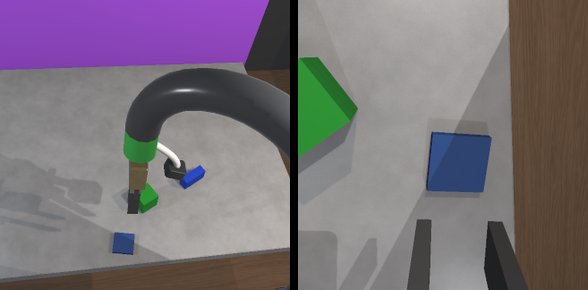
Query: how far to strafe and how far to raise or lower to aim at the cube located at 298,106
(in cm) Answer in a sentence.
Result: To center the cube located at 298,106 on the tool axis, the gripper moves 9.4cm left and 4.6cm up.
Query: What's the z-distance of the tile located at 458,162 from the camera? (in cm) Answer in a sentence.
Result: From the lens, the tile located at 458,162 is about 25.1cm away.
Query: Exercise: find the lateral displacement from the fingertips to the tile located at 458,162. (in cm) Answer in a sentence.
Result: With respect to the gripper tips, the lateral displacement of the tile located at 458,162 is 0.8cm right.
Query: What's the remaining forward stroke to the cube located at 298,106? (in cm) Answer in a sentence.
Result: The fingertips would come level with the cube located at 298,106 after a forward move of 7.3cm.
